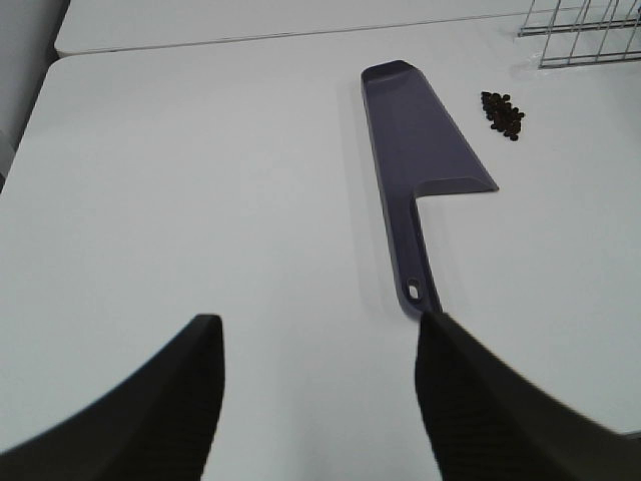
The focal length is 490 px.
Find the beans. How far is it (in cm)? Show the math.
Position in the image: (505, 113)
Edges: (485, 113), (521, 119)
Apparent size = sqrt((521 - 485)^2 + (119 - 113)^2) = 36 px
Actual size ≈ 3.8 cm
Distance = focal length * actual size / apparent size = 490 * 3.8 / 36 = 51.7 cm
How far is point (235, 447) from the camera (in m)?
0.34
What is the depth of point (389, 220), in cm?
46.5
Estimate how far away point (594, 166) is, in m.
0.51
